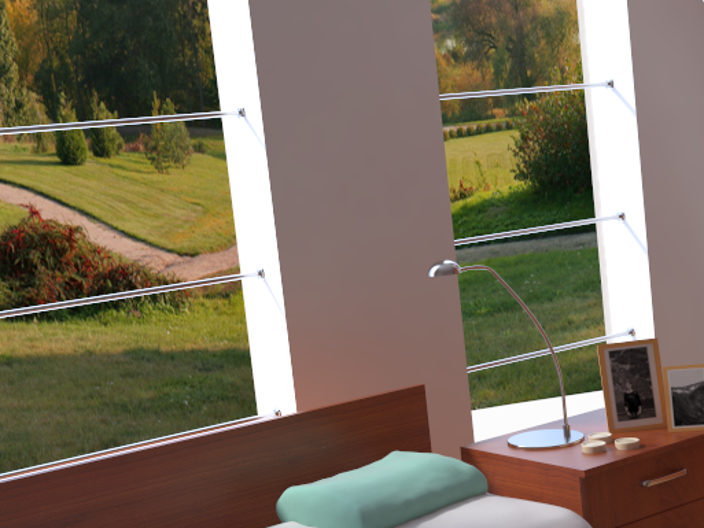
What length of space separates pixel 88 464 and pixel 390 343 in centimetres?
93

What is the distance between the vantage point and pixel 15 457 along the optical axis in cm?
455

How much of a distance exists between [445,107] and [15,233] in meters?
1.87

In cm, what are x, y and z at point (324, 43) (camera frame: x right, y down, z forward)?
(-6, -51, 285)

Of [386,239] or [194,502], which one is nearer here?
[194,502]

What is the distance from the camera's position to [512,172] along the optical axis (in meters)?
5.31

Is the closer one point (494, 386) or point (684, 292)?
point (684, 292)

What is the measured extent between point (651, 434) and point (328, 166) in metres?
0.95

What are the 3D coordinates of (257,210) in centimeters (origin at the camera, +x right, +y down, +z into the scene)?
(-22, -12, 283)

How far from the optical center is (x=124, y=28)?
4.75m

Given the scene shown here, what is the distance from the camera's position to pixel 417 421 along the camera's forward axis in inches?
106

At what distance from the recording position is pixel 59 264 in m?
4.64

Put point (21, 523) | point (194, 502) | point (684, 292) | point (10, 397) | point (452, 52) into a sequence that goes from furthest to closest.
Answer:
point (452, 52)
point (10, 397)
point (684, 292)
point (194, 502)
point (21, 523)

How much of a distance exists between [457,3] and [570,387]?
5.70 ft

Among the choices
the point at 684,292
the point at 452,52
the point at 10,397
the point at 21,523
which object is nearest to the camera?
the point at 21,523

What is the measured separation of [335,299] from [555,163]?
8.84 ft

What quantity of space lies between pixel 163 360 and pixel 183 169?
0.77 meters

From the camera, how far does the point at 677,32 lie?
138 inches

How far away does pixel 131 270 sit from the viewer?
4773 mm

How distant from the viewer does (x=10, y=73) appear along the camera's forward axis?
4.54m

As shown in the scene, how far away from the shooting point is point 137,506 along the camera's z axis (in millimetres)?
2311

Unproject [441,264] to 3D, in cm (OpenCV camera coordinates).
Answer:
(18, 0, 243)
